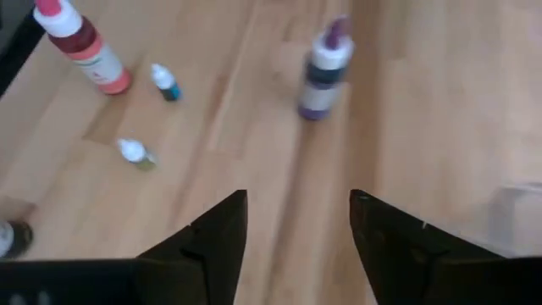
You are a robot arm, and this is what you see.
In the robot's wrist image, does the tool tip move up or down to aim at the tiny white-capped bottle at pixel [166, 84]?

up

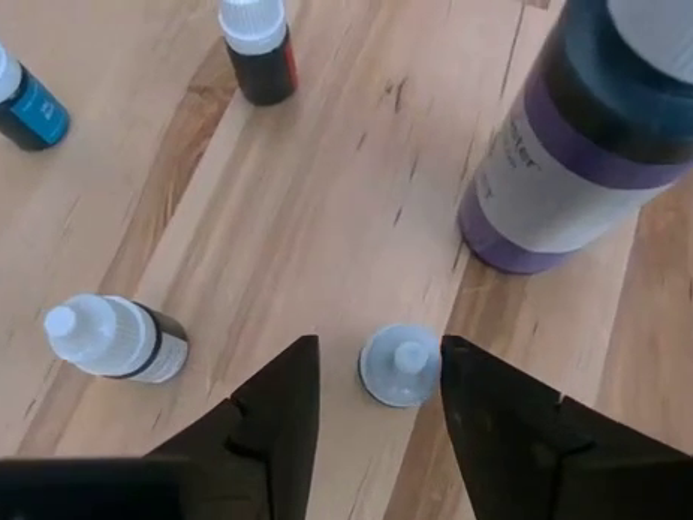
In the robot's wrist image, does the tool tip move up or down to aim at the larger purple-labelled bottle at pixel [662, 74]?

up

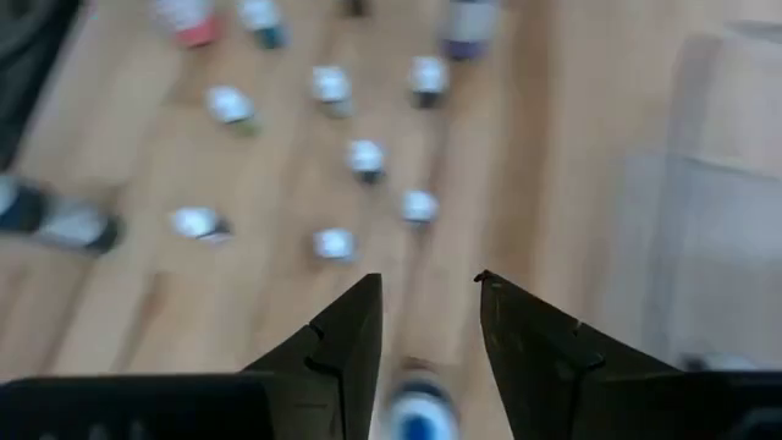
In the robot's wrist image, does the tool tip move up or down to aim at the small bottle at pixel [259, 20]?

up

